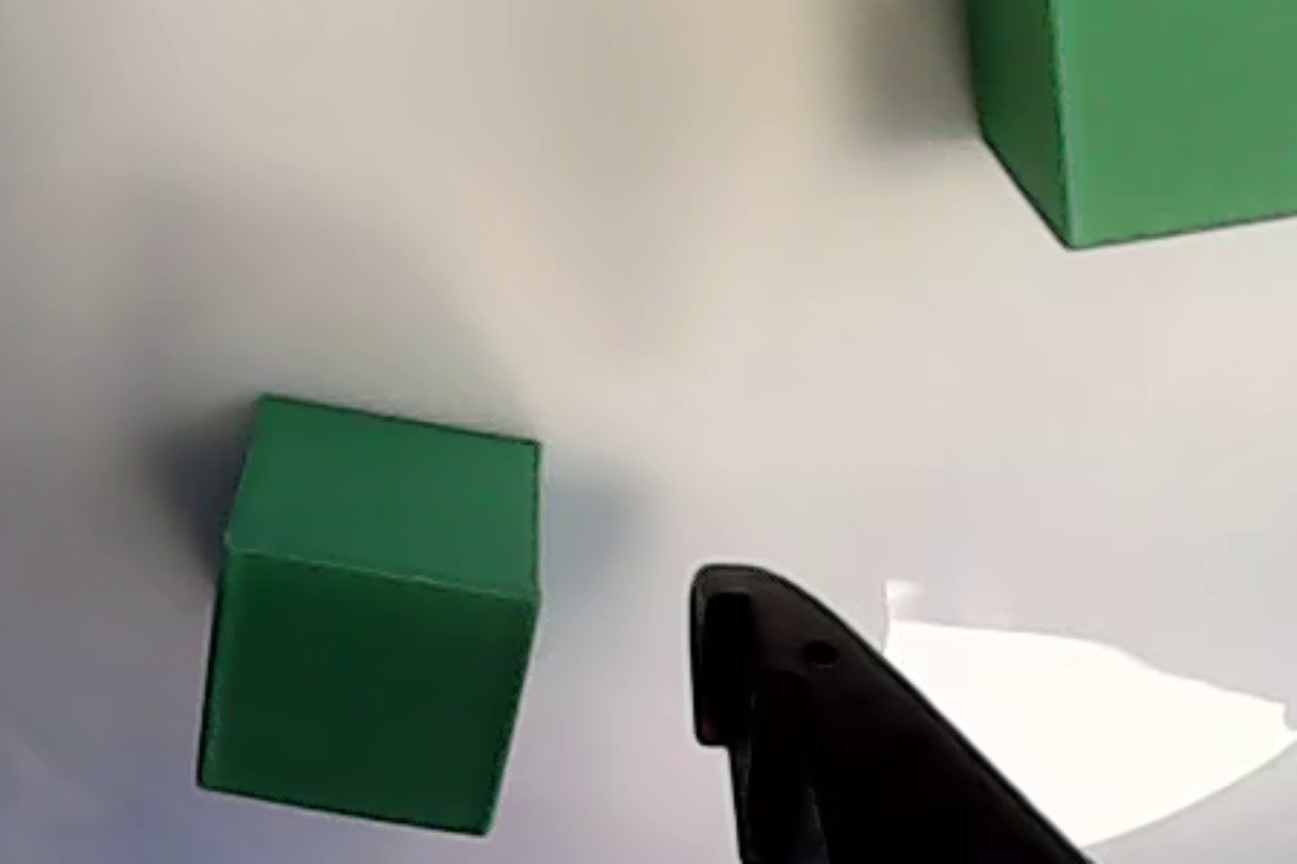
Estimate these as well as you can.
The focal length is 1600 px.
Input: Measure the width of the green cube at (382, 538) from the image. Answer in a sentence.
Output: A grasp on the green cube at (382, 538) requires a jaw opening of about 19 millimetres.
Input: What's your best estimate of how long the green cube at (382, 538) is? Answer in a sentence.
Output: In the real world, the longest dimension of the green cube at (382, 538) is about 27 millimetres.
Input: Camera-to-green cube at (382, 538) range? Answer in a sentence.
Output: The distance from the camera to the green cube at (382, 538) is 98 millimetres.
